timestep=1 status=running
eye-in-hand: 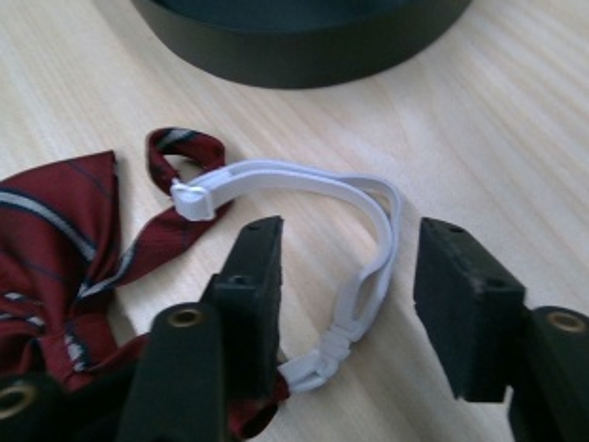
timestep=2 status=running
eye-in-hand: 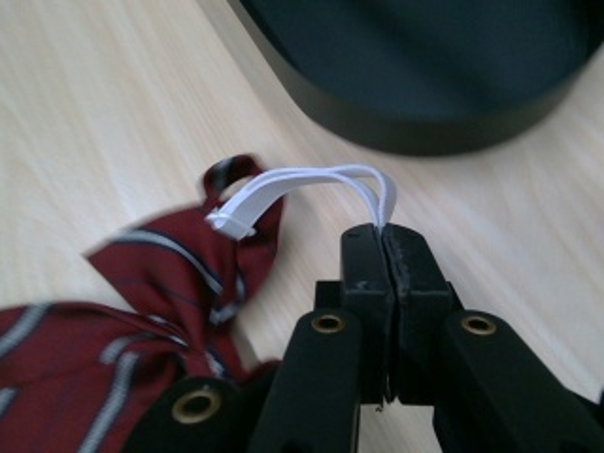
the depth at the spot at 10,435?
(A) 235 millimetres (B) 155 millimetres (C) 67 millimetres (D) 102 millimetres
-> B
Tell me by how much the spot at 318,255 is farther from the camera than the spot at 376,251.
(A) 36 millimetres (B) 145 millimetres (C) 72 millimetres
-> C
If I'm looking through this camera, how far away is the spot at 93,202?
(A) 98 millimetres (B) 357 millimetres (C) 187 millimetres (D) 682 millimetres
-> C
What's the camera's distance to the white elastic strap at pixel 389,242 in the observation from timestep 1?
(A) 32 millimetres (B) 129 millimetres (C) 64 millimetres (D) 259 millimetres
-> B
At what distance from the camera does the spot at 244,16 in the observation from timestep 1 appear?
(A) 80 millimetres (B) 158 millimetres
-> B
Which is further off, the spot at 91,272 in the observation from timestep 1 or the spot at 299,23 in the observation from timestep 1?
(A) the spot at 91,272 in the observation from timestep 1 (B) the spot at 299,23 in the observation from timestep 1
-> B
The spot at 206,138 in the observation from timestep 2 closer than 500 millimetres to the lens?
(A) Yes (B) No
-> A
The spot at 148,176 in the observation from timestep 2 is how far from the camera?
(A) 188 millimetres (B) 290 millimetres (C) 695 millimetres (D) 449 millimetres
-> A
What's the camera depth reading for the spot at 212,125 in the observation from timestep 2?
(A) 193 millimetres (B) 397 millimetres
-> A
